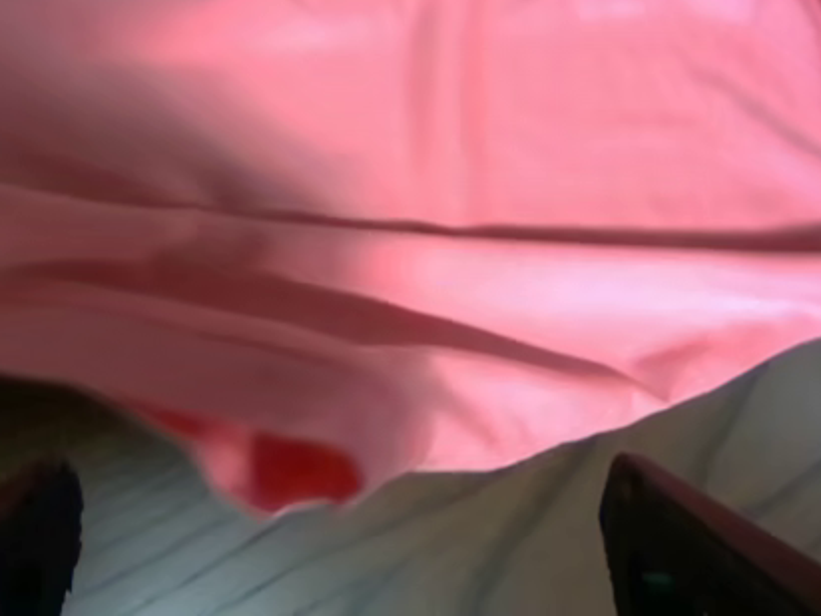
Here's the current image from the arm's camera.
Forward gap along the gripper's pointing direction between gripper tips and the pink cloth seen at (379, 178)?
10.7cm along the approach axis.

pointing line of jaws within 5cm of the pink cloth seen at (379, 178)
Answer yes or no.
Yes.

